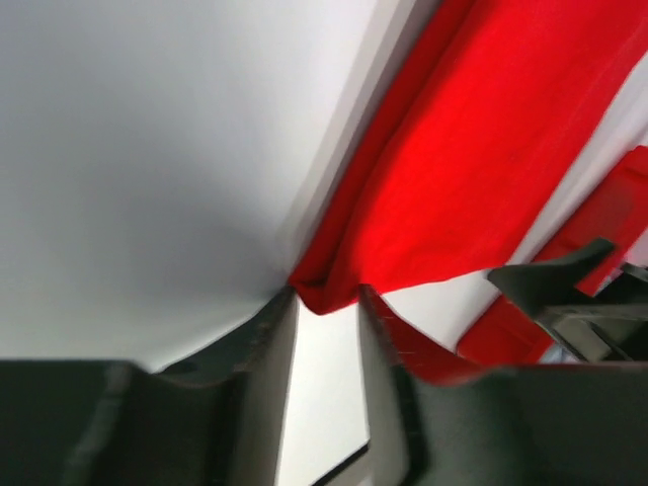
What's the forward offset of the red t-shirt at <456, 172> from the fingertips along the tool axis? (in millimetres)
45 mm.
Align with the red t-shirt at <456, 172>: left or right?
Right.
